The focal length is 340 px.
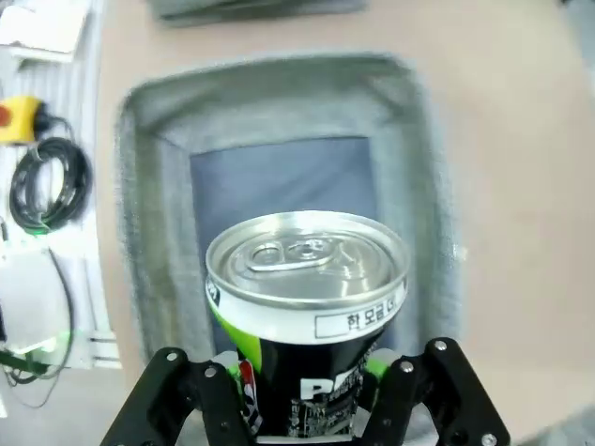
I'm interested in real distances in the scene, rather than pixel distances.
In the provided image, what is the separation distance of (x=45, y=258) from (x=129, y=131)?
1.057ft

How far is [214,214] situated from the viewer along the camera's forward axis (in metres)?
0.286

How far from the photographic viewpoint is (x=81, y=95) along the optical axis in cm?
43.4

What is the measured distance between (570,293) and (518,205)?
128 mm

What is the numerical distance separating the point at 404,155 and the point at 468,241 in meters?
0.105

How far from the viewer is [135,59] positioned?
0.294 metres

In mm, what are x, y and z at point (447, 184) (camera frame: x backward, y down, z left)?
(-210, -26, -100)

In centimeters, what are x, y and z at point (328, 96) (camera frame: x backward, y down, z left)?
(-27.3, -10.7, -2.7)

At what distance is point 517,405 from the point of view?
0.936 ft

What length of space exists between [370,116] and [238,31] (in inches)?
6.13

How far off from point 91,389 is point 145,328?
1.420m

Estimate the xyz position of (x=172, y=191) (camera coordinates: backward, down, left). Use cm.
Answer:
(-28.2, -2.8, 11.0)

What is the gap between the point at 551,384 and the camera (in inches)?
11.20

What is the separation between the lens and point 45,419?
117.8 centimetres

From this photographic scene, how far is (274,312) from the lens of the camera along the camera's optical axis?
9.1cm

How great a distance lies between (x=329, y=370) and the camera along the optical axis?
9.3 cm

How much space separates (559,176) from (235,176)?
34.0 cm

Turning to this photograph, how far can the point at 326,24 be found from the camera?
294 millimetres
